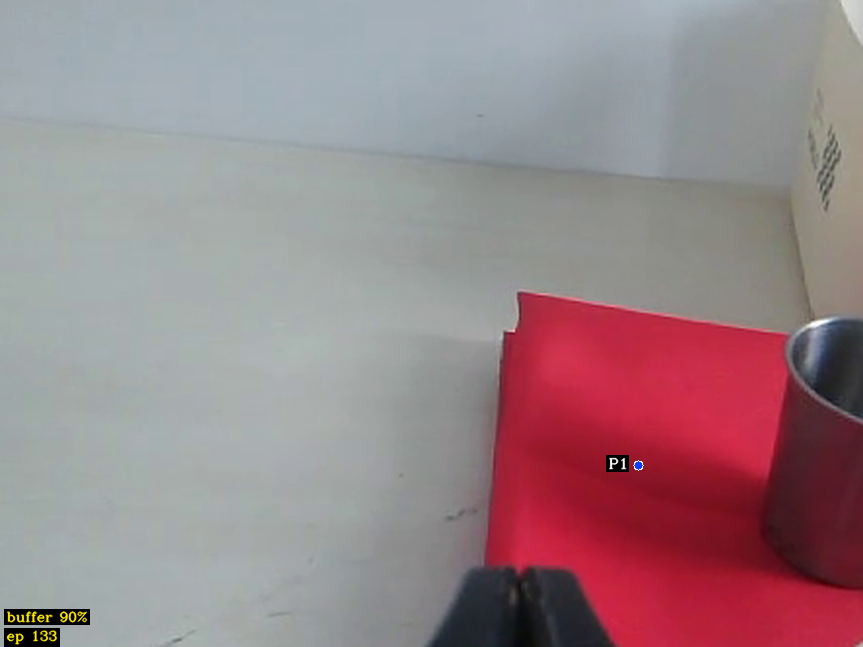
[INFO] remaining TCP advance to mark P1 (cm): 26.1
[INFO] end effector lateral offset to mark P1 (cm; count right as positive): 4.9
